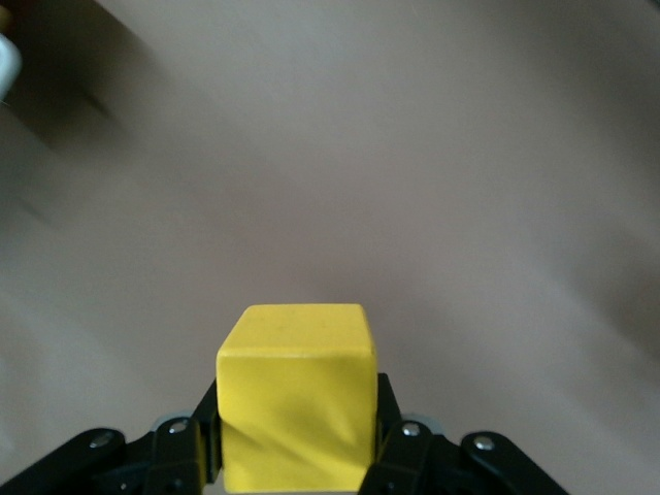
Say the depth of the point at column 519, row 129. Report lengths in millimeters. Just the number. 443
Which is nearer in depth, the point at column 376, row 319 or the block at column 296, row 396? block at column 296, row 396
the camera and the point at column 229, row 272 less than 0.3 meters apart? No
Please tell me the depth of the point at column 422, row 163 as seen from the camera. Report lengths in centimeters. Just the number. 45.9
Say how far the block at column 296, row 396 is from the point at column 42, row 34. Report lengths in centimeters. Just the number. 55.6
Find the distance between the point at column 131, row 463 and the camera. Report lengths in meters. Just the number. 0.107
